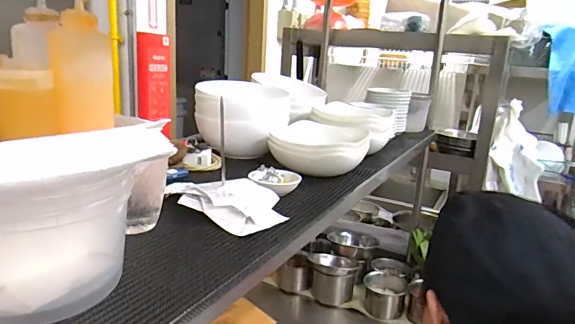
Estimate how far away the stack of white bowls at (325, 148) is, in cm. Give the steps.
Opposite edges: (267, 141), (365, 156)
Real span ≈ 16.8 cm
Span in pixels = √((365 − 267)² + (156 − 141)²) = 99 px
Focal length ≈ 440 px
Distance = focal length × real span ÷ span in pixels = 440 × 16.8 ÷ 99 = 74.7 cm
